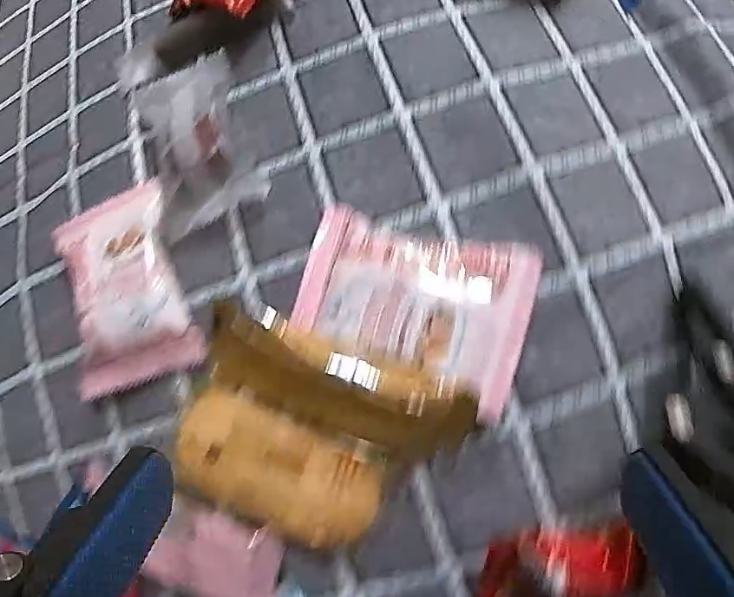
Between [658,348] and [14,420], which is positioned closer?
[658,348]

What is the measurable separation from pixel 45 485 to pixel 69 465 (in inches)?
0.92

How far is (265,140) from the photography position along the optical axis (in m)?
0.233

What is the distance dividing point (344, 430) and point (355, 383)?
0.058 feet

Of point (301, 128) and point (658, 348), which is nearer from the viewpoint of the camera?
point (658, 348)

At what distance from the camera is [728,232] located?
0.184 metres

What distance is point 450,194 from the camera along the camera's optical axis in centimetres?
21.0

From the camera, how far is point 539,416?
188 mm

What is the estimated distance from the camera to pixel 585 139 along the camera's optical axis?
203mm

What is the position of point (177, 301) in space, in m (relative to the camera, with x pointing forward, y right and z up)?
(0.219, -0.081, -0.001)

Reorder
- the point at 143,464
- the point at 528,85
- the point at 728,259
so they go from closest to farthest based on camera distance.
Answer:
the point at 143,464 → the point at 728,259 → the point at 528,85

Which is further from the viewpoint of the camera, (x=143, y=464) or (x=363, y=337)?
(x=363, y=337)

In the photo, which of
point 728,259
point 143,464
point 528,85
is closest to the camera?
point 143,464

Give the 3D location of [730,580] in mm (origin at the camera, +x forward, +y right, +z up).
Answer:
(59, 55, -43)

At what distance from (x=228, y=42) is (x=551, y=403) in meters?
0.231

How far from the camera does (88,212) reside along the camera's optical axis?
0.238 metres

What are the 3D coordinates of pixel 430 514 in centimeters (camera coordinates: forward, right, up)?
(19.0, 2.3, -8.2)

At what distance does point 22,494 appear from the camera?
230 millimetres

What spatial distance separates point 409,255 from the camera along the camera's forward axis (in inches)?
8.22

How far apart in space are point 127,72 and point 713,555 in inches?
12.43

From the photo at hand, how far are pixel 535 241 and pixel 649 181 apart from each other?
0.057 meters

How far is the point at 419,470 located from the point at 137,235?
161 millimetres

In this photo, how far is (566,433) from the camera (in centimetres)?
18.5
